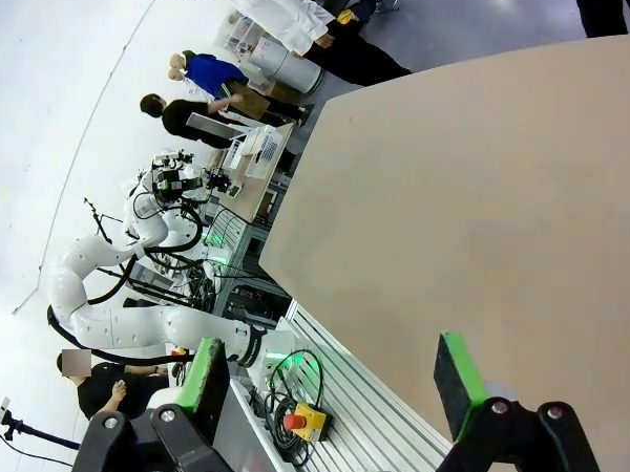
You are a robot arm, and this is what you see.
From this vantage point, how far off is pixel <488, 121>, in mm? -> 553
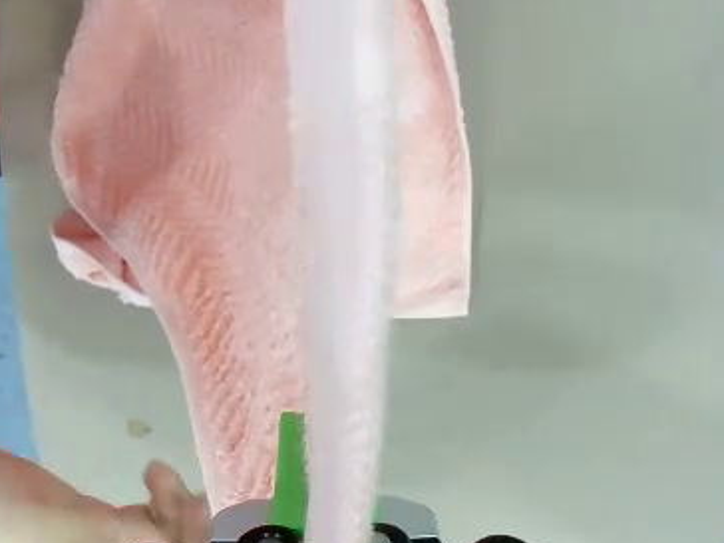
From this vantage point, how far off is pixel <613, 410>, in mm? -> 509
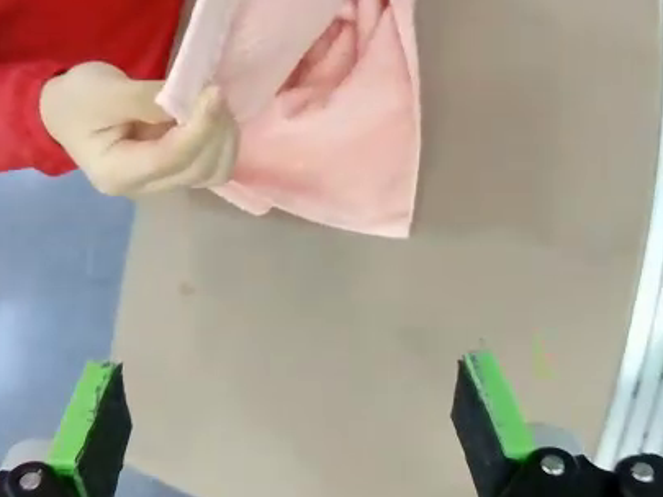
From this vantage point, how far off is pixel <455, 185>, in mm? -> 612
